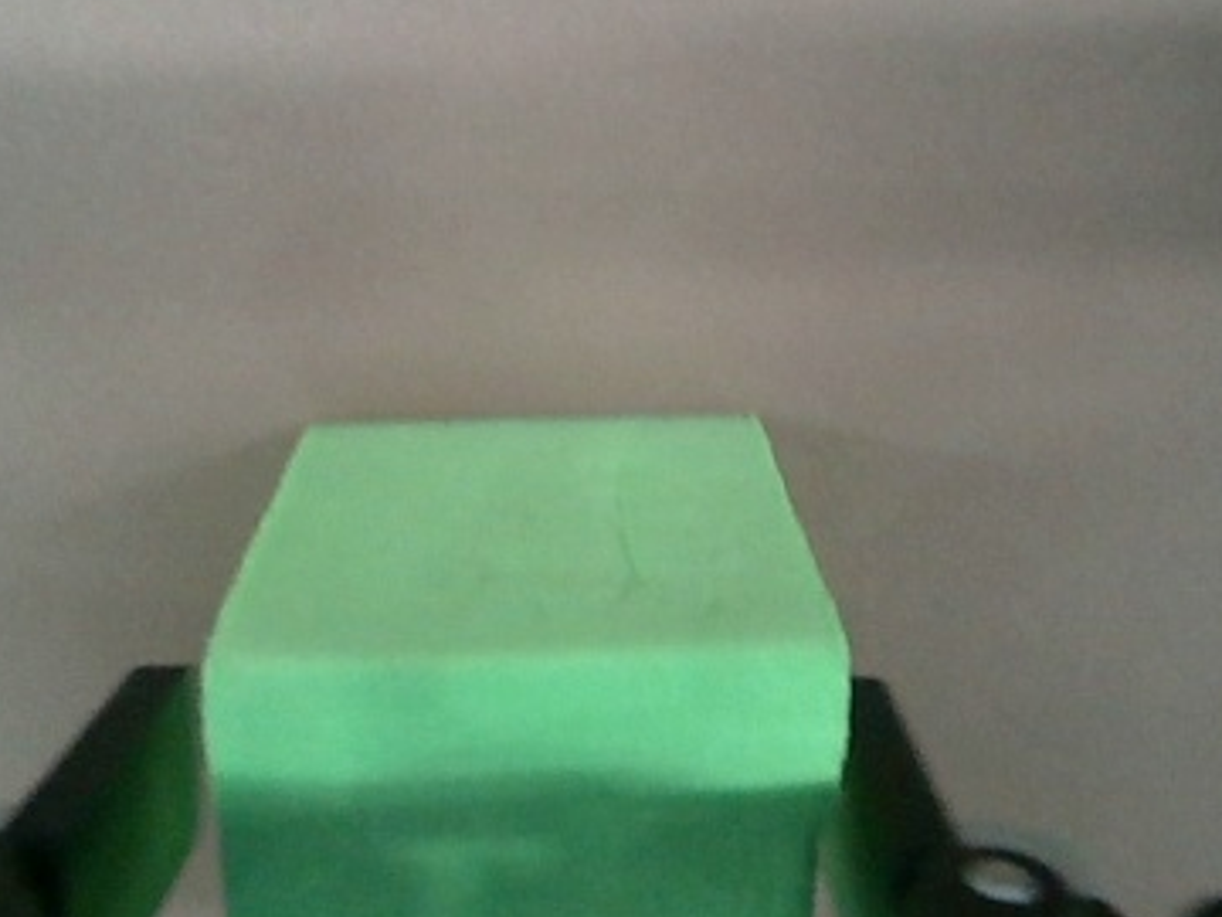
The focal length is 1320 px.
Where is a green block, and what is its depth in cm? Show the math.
Pixel: (524, 674)
Opposite edges: (208, 742), (843, 742)
Size in pixels = 843 - 208 = 635 px
True size ≈ 5.8 cm
Distance = focal length · true size / size in pixels = 1320 · 5.8 / 635 = 12.1 cm
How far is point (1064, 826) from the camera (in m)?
0.195
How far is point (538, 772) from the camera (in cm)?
12.1
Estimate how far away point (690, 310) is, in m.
0.167
